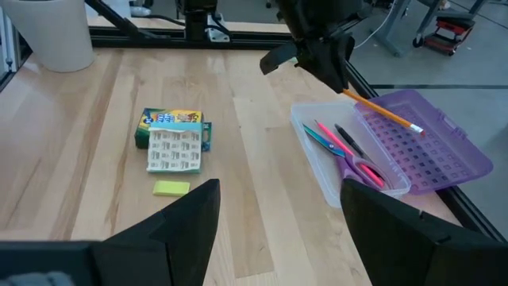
[request] For the yellow-green crayon box at column 154, row 114, the stationary target, which direction must the purple-handled scissors at column 350, row 162 be moved horizontally in the image?
[reply] Left
[request] For the pink pen at column 378, row 181, the stationary target, which direction must the yellow-green crayon box at column 154, row 114 be moved horizontally in the image?
[reply] Right
[request] If the robot picked up the pink pen at column 378, row 181, which way would it have to carry it in the image to reach the yellow-green crayon box at column 154, row 114, down or up?
[reply] Up
[request] do the fingertips undershoot the yellow-green crayon box at column 154, row 114 when the gripper goes 550 millimetres forward?
[reply] No
